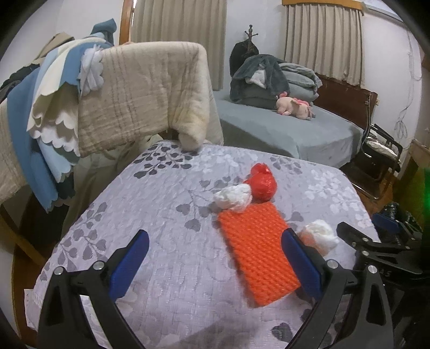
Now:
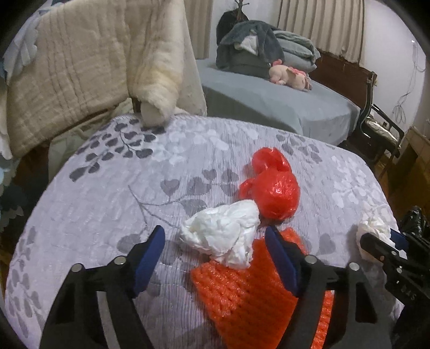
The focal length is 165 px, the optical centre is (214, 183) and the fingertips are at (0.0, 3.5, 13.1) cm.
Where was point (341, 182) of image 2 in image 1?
[315, 185]
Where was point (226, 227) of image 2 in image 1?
[235, 190]
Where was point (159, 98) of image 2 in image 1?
[195, 133]
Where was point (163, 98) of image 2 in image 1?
[198, 133]
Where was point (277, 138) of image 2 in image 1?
[270, 159]
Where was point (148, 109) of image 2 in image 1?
[187, 139]
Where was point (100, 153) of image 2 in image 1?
[155, 164]
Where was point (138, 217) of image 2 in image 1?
[187, 196]
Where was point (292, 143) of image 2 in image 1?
[281, 162]
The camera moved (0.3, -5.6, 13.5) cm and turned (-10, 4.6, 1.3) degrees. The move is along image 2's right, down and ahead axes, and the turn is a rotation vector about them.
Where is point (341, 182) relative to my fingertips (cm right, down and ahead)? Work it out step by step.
In image 1: (315, 185)
Lens distortion: too large to triangulate
Estimated depth: about 20.0 cm
Right of the camera: about 19.5 cm
Down from the camera: about -0.1 cm
From the fingertips = (right, down, depth) - fingertips = (19.5, -0.1, 20.0) - (0.0, 3.5, 13.1) = (19.5, -3.6, 6.9) cm
Between the fingers? no
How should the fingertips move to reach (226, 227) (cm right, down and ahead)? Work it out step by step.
In image 1: (235, 190)
Lens distortion: small
With the camera's turn undone = (235, 190) rotated by (10, -4.6, -1.3) degrees = (222, 161)
Disparity in y = 161 - 227 = -66 px
Pixels from centre = 161 - 183 = -22 px
Depth = (focal length * move down - pixels from centre * move ahead) / disparity = (165 * (-5.6) - (-22) * 13.5) / (-66) = (-924 - (-297)) / (-66) = -627 / (-66) = 9.5 cm
Right of the camera = (x - centre x) * depth / focal length = (226 - 214) * 9.5 / 165 = 0.7 cm
Down from the camera = (y - centre y) * depth / focal length = (227 - 183) * 9.5 / 165 = 2.5 cm
From the fingertips = (right, down, depth) - fingertips = (0.7, 2.5, 9.5) - (0.0, 3.5, 13.1) = (0.7, -1.0, -3.6) cm
Between the fingers? maybe
